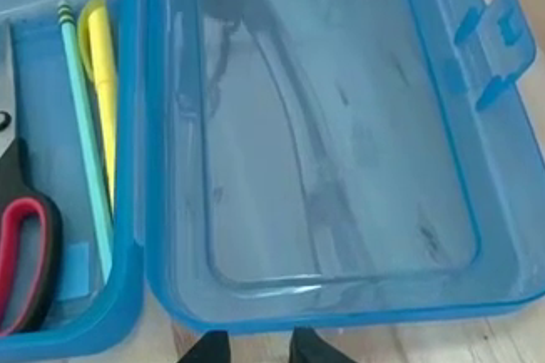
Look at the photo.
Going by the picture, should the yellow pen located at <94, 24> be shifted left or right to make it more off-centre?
left
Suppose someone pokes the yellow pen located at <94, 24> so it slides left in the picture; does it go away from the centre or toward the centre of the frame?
away from the centre
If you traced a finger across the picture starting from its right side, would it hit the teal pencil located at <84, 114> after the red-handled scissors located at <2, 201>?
no
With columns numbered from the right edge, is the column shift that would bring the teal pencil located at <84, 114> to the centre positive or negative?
negative
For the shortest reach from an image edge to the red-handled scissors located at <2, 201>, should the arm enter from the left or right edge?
left
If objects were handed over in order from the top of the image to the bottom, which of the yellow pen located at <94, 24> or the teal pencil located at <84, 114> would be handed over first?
the yellow pen
